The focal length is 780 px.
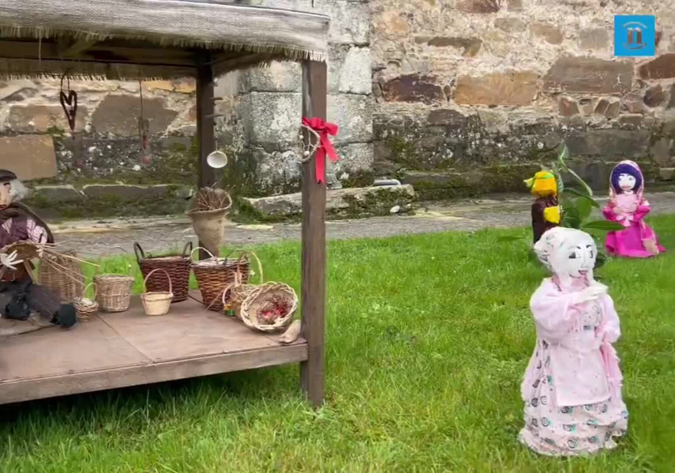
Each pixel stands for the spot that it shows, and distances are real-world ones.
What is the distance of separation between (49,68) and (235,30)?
1692mm

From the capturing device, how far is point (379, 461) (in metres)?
2.58

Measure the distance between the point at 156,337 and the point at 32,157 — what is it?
175 inches

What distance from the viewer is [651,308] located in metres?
4.30

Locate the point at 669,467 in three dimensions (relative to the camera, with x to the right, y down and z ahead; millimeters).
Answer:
(1063, 742, 2504)

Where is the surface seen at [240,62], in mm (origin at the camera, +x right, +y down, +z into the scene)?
(-453, -815, 3668)

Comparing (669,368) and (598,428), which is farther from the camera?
(669,368)

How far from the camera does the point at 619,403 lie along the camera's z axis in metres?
2.67

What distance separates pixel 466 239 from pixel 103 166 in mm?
3422

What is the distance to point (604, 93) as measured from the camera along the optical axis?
9367 mm

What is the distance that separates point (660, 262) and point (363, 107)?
137 inches

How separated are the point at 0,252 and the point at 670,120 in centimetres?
861

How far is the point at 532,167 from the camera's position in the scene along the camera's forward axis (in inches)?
359

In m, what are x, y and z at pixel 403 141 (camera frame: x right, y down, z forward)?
(0.73, -1.04, 8.55)

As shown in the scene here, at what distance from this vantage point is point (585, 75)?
30.3ft

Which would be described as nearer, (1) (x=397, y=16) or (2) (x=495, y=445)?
(2) (x=495, y=445)

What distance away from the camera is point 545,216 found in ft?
15.3

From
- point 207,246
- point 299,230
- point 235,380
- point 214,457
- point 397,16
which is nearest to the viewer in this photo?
point 214,457

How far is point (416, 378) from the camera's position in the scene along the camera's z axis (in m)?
3.33

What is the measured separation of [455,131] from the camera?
875 centimetres

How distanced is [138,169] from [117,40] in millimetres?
3896

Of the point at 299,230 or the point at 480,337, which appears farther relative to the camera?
the point at 299,230

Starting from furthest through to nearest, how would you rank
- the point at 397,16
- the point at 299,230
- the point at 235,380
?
the point at 397,16 → the point at 299,230 → the point at 235,380
